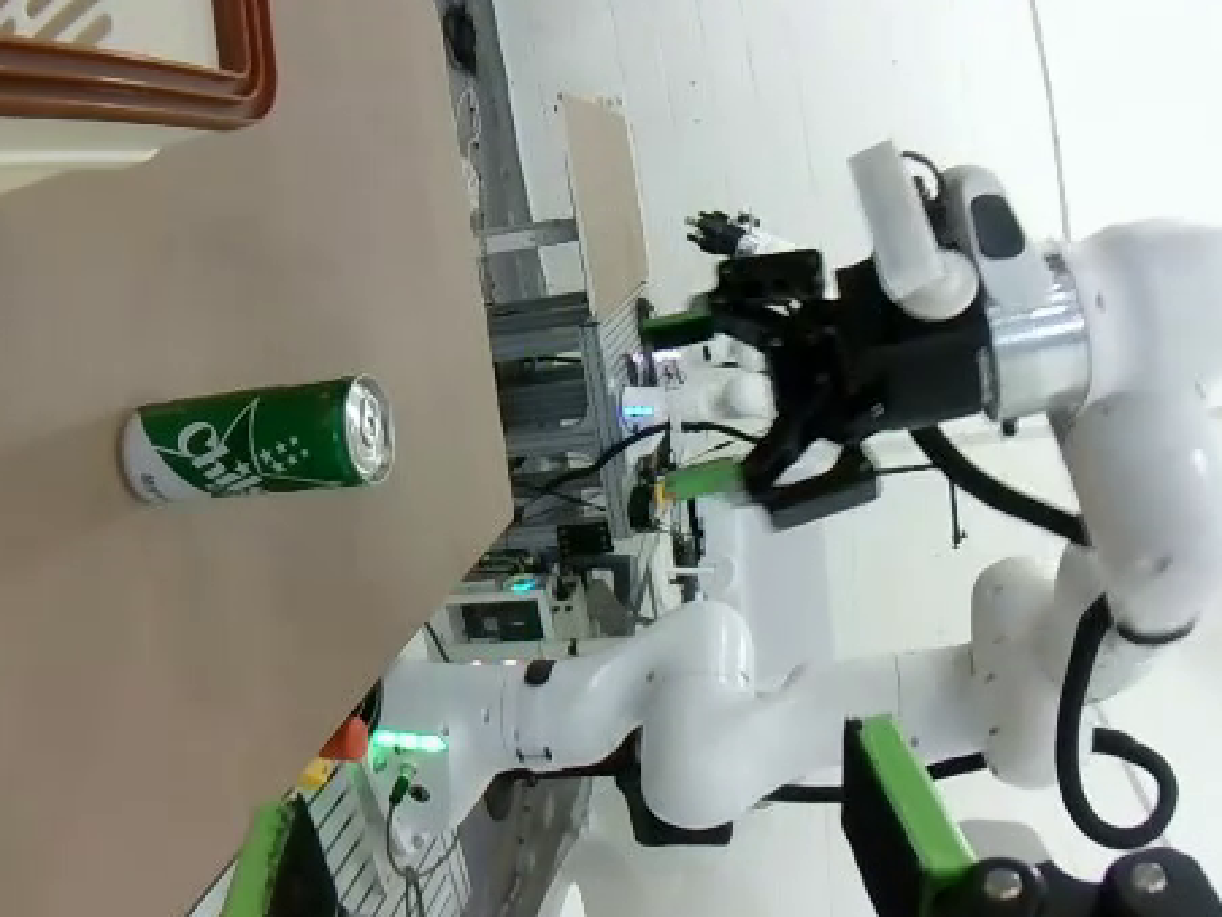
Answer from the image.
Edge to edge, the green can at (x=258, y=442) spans 0.049 meters.
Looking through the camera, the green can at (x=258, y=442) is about 0.444 meters away.
